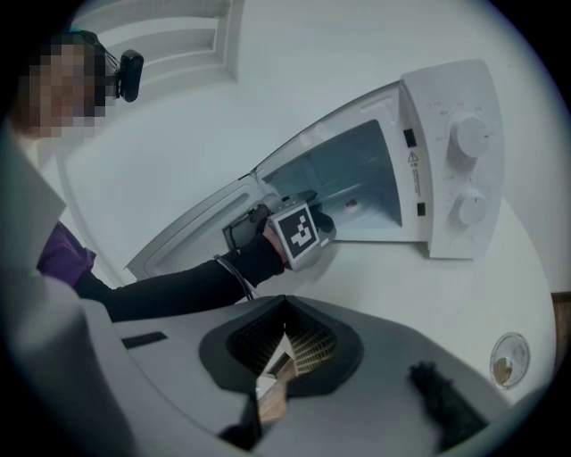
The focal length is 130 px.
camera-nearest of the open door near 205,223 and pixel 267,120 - the open door near 205,223
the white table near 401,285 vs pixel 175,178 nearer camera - the white table near 401,285
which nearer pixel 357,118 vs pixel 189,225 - pixel 357,118
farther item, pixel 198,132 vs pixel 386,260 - pixel 198,132
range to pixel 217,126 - 48.4 cm
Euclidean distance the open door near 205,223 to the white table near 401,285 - 37.7 cm
